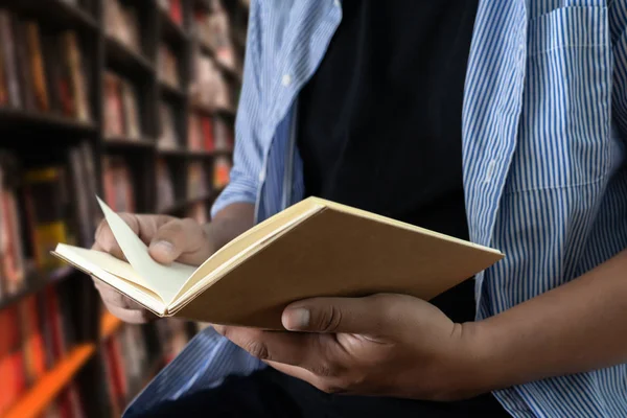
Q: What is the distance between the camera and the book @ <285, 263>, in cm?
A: Depth: 43.3cm.
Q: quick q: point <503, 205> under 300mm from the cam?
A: no
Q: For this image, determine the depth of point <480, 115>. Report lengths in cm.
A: Depth: 63.5cm.
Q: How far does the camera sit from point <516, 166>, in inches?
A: The depth is 24.1in.
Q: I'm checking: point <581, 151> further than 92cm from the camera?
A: no
